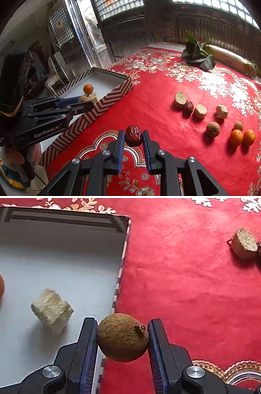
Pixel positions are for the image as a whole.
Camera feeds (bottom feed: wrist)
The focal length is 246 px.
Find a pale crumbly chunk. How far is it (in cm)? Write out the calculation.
Position in the image: (52, 311)
Endpoints: (38, 297), (66, 325)
Span in pixels = √((66 - 38)² + (325 - 297)²) = 40 px
Actual span ≈ 2.8 cm
Depth = focal length × actual span / span in pixels = 246 × 2.8 / 40 = 17.2 cm
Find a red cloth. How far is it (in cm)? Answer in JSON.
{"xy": [196, 295], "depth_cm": 21.3}
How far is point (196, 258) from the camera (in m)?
0.24
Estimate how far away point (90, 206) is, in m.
0.29
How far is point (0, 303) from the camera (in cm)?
19.7
